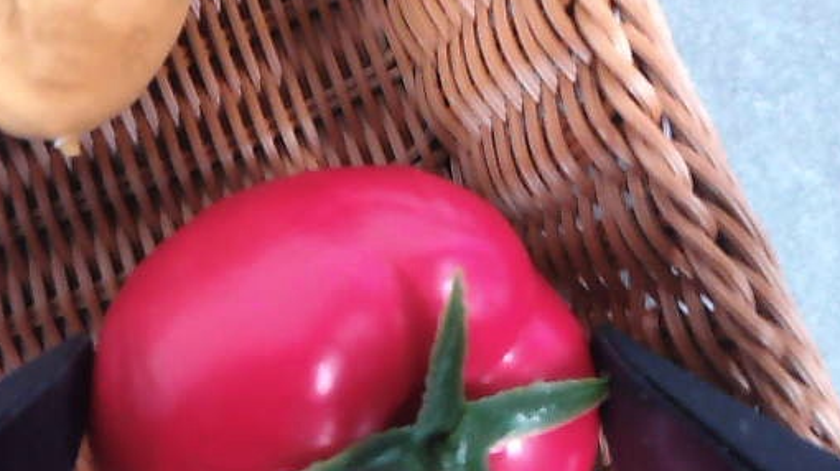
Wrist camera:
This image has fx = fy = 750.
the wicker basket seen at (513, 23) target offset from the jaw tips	3.1cm right; 4.8cm up; 3.8cm forward
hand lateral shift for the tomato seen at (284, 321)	0.9cm left
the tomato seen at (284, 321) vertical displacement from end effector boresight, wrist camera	1.5cm up
